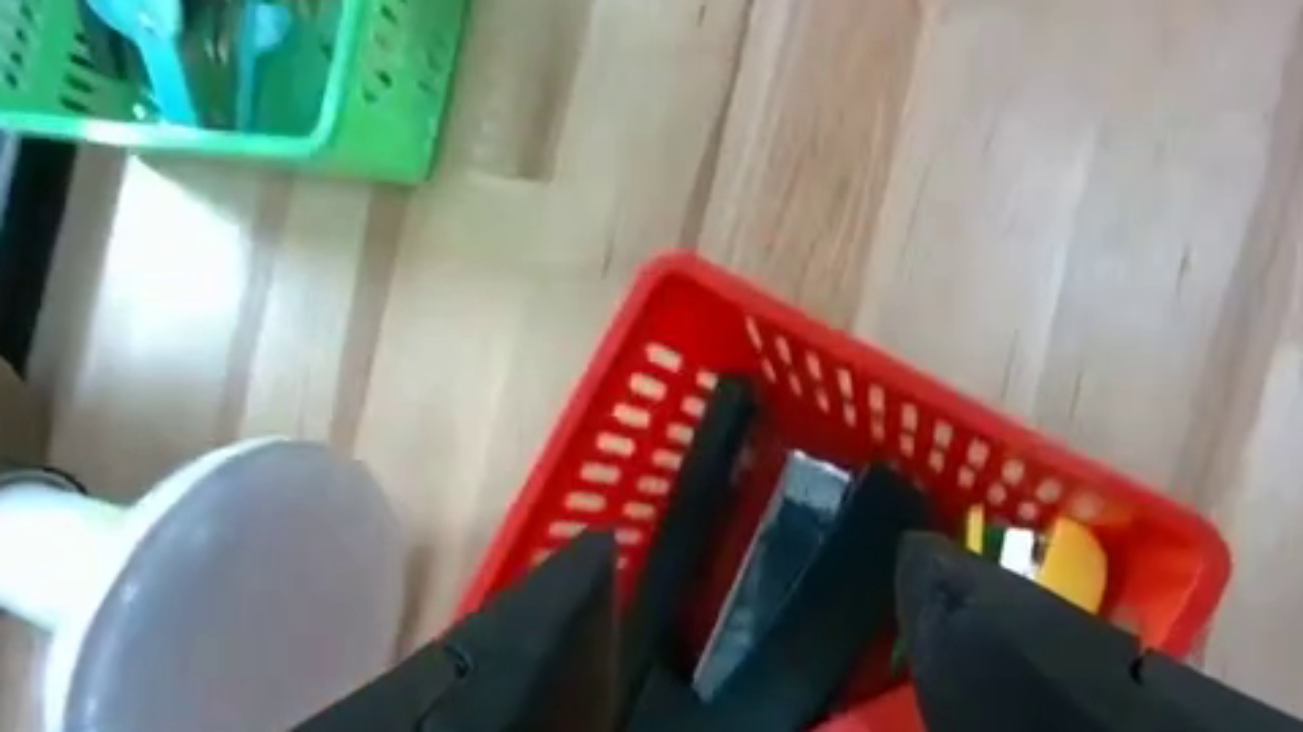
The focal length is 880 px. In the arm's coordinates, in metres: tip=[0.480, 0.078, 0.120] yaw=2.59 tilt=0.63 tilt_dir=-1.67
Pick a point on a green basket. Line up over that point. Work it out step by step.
Green basket: at (1, 74)
Spot straight below the gripper: (857, 603)
Offset right in the image ≈ -0.246 m
Offset up in the image ≈ 0.162 m
Image right, in the arm's axes = (cos(yaw), sin(yaw)) = (cos(2.59), sin(2.59)) = (-0.852, 0.524)
Image up, in the arm's axes = (-sin(yaw), cos(yaw)) = (-0.524, -0.852)
Move = offset right · image right + offset up · image up = -0.246 · (-0.852, 0.524) + 0.162 · (-0.524, -0.852) = (0.125, -0.267) m
Target = tip + move = (0.480, 0.078) + (0.125, -0.267) = (0.605, -0.189) m
Distance to move = √(0.125² + (-0.267)²) = 0.295 m
Lined up before the move (within 0.02 m)? 0.295 ≥ 0.02, so no
